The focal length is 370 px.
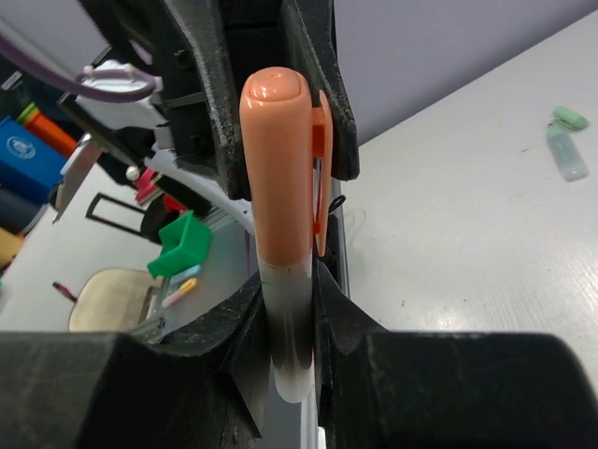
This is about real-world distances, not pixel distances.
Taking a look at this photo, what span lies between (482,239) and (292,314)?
0.451 meters

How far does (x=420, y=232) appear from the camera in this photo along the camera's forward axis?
56.3 cm

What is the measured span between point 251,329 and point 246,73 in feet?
0.343

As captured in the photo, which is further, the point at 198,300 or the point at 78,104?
the point at 198,300

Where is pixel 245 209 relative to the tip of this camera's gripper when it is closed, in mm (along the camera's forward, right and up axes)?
(385, -83, 38)

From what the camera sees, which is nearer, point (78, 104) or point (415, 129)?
point (78, 104)

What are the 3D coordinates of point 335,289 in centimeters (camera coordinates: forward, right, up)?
(11.0, 0.9, -2.0)

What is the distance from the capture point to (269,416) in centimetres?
54.9

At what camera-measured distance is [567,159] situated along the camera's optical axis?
1.546ft

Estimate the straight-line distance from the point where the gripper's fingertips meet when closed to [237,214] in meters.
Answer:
0.397

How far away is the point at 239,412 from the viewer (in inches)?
2.61

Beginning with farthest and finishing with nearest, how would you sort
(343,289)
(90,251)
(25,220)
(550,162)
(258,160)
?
(25,220), (90,251), (343,289), (550,162), (258,160)

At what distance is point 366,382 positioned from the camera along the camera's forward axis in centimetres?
3.2

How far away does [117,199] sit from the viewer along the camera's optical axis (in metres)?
2.009

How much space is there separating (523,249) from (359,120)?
44.1cm

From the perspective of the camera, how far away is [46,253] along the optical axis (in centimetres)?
202.8

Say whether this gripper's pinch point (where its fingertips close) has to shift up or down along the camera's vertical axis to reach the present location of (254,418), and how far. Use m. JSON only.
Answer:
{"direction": "down", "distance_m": 0.027}

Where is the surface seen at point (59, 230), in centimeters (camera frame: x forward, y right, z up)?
(212.5, -144.3, -4.6)

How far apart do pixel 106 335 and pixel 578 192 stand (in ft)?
1.780

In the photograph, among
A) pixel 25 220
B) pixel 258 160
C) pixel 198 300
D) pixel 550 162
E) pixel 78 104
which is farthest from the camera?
pixel 25 220

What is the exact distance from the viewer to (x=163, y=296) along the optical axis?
951 millimetres

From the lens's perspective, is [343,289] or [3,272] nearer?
[343,289]

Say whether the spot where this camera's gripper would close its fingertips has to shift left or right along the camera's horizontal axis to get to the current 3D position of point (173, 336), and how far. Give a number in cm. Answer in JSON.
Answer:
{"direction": "left", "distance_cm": 2.2}

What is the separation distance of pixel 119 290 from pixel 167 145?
4.865ft

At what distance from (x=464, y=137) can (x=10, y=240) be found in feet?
8.216

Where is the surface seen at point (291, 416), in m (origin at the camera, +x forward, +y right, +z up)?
(0.525, -0.020, -0.279)

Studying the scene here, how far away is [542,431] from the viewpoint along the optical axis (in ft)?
0.094
